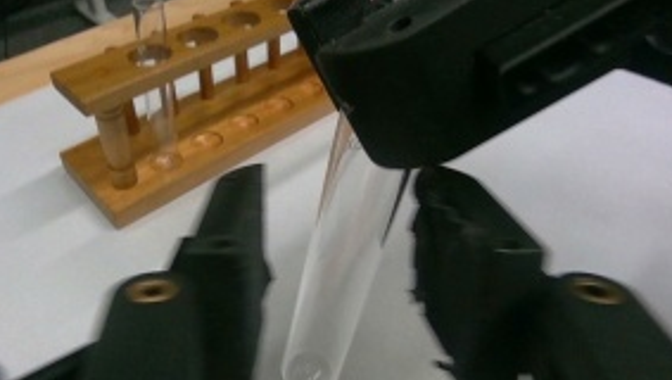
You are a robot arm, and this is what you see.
- At what distance from the camera does the surface at (440, 276) appear (cm)? Return JSON.
- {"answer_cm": 8.8}
- At what distance from the camera does the surface at (597, 20) appear (cm)? Return JSON.
- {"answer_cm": 6.9}
- At what distance from the camera does the surface at (148, 193) appear (cm)? Return JSON.
- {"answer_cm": 28.4}
